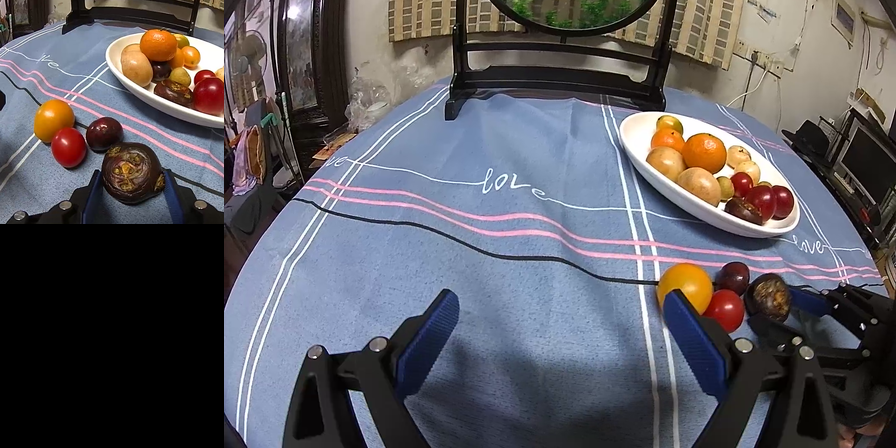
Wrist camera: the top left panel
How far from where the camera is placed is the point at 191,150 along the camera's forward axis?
0.13 m

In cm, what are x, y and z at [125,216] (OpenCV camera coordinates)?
(0.8, 7.4, 10.0)

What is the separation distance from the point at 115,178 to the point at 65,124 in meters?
0.07

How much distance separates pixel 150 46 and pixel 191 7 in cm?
26.2

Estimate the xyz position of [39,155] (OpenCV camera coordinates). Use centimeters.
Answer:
(-7.1, 3.9, 14.3)

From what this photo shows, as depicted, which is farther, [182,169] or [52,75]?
[52,75]

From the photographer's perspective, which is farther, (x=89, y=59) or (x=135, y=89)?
(x=89, y=59)

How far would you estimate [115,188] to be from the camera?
10.1 cm

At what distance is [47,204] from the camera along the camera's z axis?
10.8 centimetres

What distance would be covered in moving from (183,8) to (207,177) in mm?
1035

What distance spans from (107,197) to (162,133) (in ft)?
0.26

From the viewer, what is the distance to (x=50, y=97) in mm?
200

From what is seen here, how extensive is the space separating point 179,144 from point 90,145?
0.263 ft

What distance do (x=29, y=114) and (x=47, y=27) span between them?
43.2 centimetres

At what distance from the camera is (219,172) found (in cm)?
11.2

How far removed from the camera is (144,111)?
0.18 metres

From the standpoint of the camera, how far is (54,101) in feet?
0.49

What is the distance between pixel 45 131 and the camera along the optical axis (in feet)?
0.45

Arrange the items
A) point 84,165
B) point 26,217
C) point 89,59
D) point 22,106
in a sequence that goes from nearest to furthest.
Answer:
point 26,217
point 84,165
point 22,106
point 89,59

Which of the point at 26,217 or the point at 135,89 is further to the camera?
the point at 135,89

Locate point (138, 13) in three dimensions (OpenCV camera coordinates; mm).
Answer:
(60, -267, 380)

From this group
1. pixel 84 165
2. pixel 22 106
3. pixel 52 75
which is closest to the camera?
pixel 84 165

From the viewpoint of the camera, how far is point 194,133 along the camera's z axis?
0.482 feet
